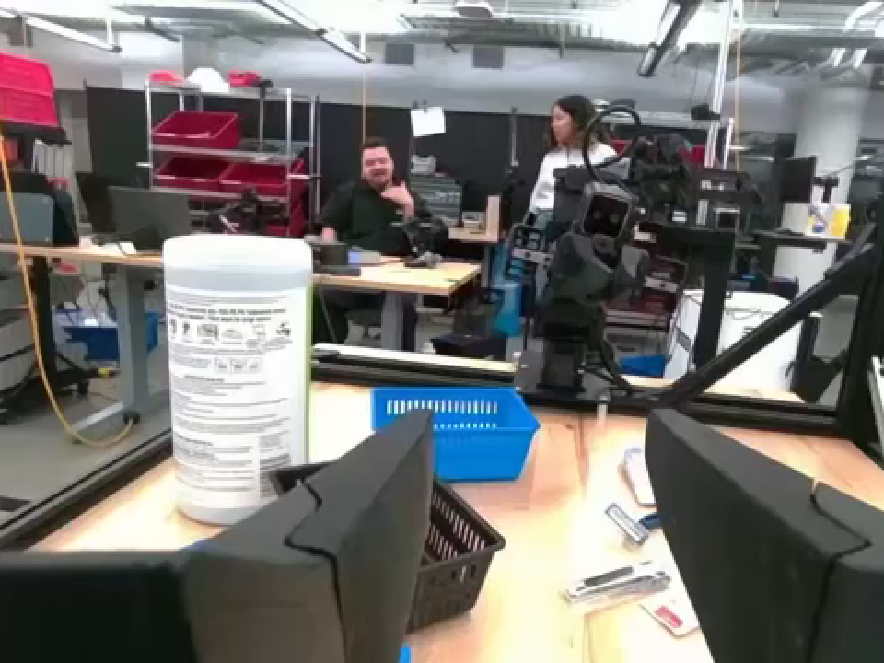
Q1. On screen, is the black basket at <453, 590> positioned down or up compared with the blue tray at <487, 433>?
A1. down

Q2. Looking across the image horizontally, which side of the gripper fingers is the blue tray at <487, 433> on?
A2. left

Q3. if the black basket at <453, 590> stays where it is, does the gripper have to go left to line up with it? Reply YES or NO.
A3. YES.

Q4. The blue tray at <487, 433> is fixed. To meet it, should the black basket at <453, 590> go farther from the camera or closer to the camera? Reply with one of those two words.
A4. farther

